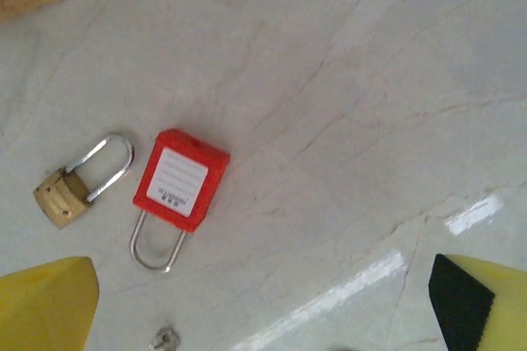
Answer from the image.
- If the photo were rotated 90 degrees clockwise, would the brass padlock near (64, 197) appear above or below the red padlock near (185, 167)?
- above
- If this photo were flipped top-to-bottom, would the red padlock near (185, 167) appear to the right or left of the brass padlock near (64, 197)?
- right
